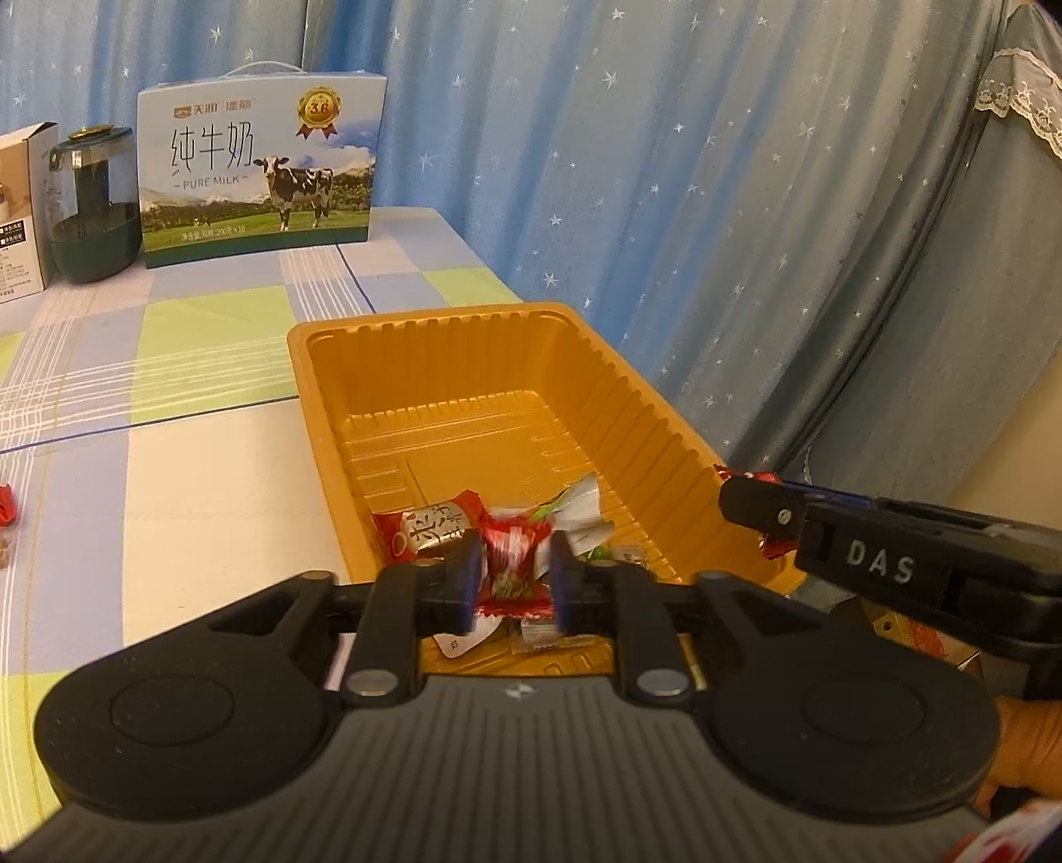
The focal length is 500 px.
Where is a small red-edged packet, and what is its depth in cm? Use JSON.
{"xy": [510, 591], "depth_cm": 14.1}
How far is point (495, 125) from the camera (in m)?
0.658
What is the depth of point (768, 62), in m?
0.630
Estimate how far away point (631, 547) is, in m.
0.282
